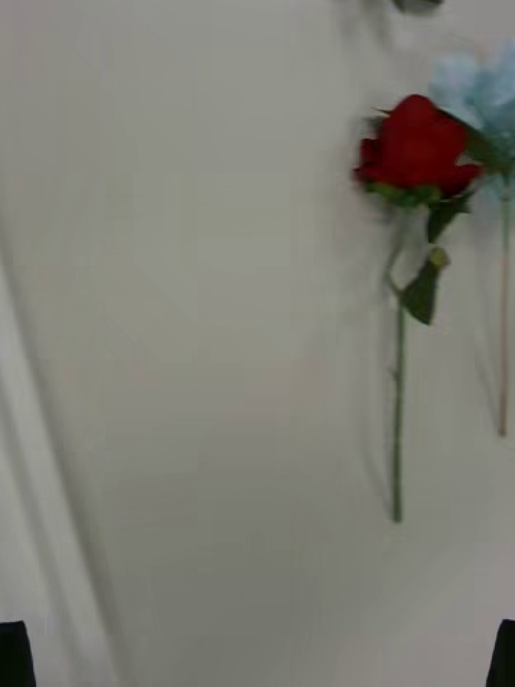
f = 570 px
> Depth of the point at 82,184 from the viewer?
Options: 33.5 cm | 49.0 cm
33.5 cm
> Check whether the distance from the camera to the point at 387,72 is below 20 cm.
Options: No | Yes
No
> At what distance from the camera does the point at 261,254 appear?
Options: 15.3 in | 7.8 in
15.3 in
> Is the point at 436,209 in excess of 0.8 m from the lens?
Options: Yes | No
No
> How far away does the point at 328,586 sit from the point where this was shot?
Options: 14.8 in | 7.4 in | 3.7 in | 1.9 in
14.8 in
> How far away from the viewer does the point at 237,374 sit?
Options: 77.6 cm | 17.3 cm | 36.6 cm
36.6 cm
